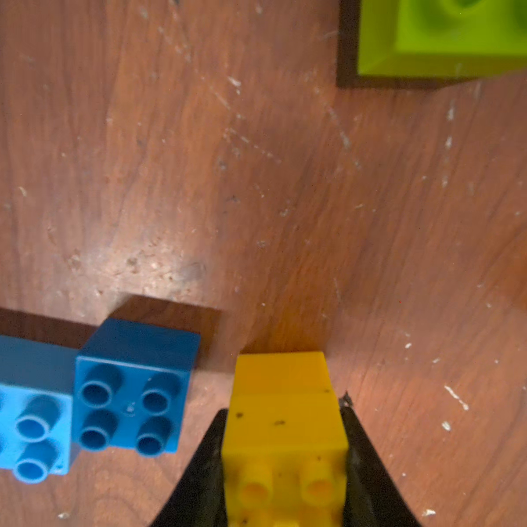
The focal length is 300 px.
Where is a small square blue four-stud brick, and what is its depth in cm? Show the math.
Location: (134, 363)
Opposite edges: (75, 379), (184, 399)
Size in the image = √((184 - 75)² + (399 - 379)²) = 111 px
True size ≈ 3.0 cm
Depth = focal length × true size / size in the image = 300 × 3.0 / 111 = 8.1 cm
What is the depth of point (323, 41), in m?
0.079
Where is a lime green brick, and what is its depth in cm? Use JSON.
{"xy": [456, 37], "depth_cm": 4.7}
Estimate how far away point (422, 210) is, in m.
0.097
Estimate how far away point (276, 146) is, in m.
0.086
